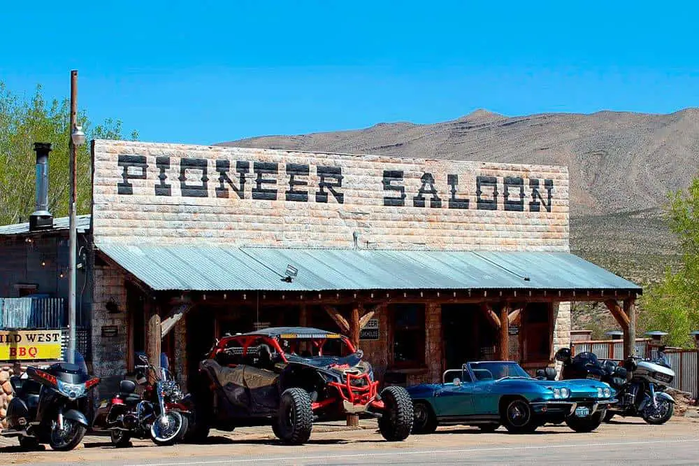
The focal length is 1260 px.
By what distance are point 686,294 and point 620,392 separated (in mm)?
22450

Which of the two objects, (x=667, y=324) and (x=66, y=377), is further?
(x=667, y=324)

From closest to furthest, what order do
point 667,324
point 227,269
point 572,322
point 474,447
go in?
point 474,447 < point 227,269 < point 667,324 < point 572,322

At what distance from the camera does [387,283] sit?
83.8ft

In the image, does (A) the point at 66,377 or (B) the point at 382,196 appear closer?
(A) the point at 66,377

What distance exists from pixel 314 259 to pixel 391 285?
217cm

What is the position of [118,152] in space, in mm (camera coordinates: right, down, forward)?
(-4613, -1598, 25203)

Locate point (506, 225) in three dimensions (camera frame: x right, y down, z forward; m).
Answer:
(3.81, -0.18, 30.64)

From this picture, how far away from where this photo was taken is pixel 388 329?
28281 mm

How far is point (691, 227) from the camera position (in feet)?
149

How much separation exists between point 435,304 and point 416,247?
139 centimetres

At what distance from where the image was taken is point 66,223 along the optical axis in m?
28.0

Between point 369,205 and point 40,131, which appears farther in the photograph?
point 40,131

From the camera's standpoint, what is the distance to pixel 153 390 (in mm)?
18453

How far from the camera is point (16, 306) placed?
24.3 metres

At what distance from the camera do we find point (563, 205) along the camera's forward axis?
3175cm

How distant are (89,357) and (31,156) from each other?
23837 mm

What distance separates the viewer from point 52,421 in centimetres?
1753

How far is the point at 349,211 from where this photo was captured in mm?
28109

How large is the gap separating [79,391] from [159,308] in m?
5.16

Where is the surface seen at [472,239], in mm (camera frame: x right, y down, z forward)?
(2933, 158, 30000)

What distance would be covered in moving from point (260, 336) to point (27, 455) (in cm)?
430

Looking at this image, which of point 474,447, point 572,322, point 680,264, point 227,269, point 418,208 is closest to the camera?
point 474,447
